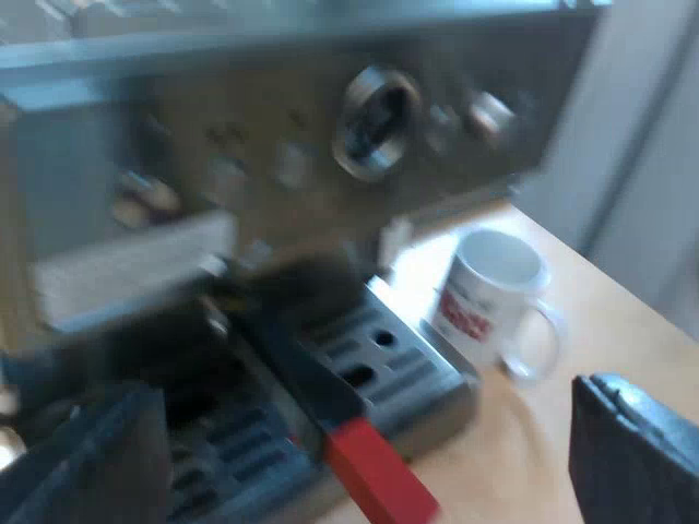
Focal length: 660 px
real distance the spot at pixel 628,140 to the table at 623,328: 0.867 m.
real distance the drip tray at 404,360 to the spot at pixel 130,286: 0.293 m.
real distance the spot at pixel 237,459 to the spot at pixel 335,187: 0.208 m.
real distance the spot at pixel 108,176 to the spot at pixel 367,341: 0.323 m.
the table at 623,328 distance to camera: 0.672 m.
